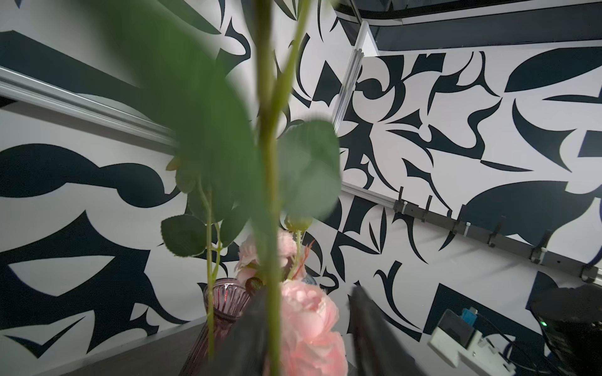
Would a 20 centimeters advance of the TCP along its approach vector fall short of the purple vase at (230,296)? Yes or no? No
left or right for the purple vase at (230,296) Left
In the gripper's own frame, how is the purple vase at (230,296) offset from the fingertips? Left by 8.4 centimeters / down by 12.3 centimeters / forward by 9.2 centimeters
